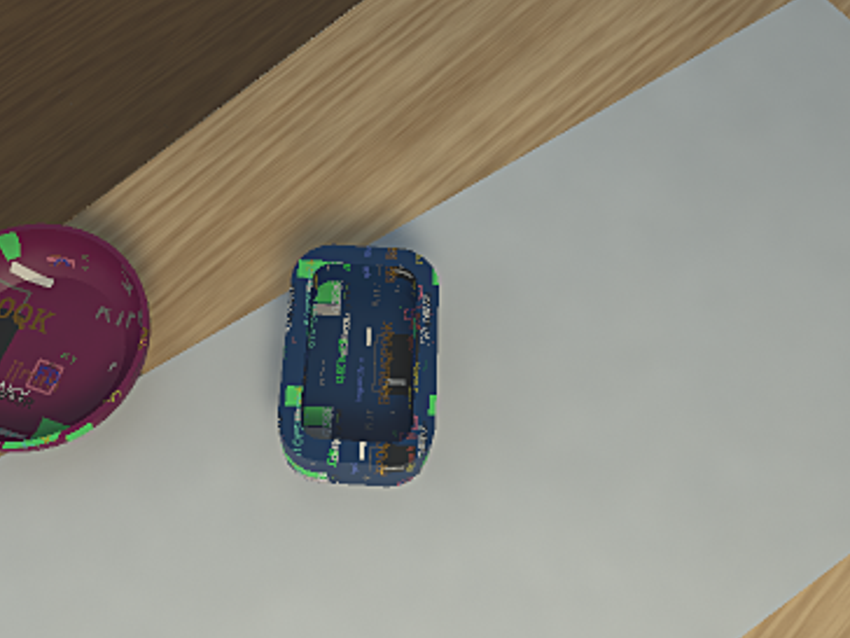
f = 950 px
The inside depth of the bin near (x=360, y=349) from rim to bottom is 0.9 inches.
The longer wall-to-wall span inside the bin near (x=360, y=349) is 3.0 inches.
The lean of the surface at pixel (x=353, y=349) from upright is 90°.
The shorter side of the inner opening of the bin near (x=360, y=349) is 1.7 inches.
